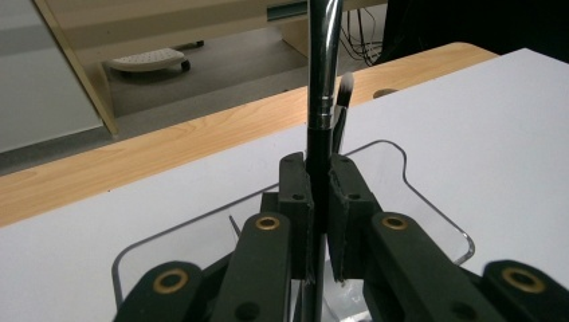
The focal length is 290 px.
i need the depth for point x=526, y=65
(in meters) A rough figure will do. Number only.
0.41
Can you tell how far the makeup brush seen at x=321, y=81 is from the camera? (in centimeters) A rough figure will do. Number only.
8
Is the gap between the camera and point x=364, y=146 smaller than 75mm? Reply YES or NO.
NO.
